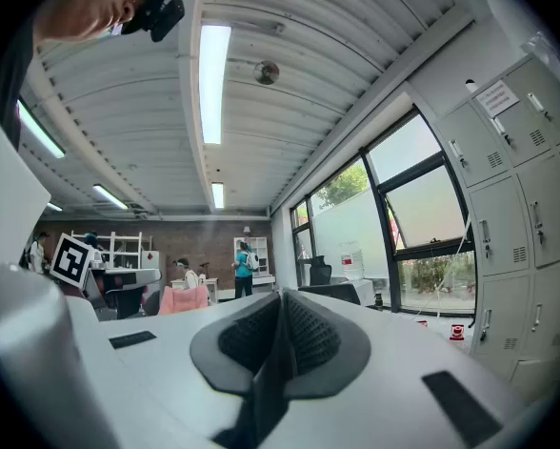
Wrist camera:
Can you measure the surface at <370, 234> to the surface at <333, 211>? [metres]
Around 0.92 meters.
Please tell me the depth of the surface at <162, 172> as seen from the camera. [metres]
Around 2.49 meters.
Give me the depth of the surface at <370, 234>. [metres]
Around 2.00 meters.
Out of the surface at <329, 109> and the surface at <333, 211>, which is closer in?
The surface at <329, 109>.
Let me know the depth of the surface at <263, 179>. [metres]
Around 3.35 meters.
